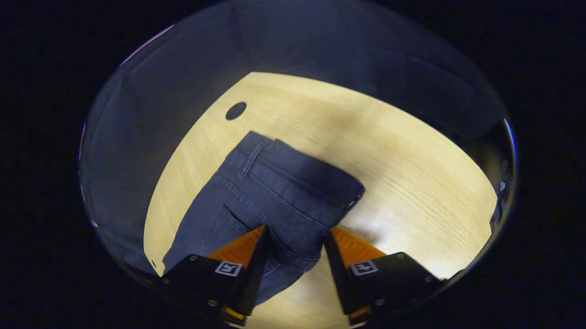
Query: Taking depth into account, what's the distance between the spot at column 393, row 142 and the jeans seen at column 279, row 196?
Result: About 15.5 centimetres, straight-line.
Query: From the camera, how far is the spot at column 169, row 175?
Result: Around 28.9 centimetres.
Query: Estimate depth: the jeans seen at column 279, row 196.
Result: Looks like 15.7 centimetres.
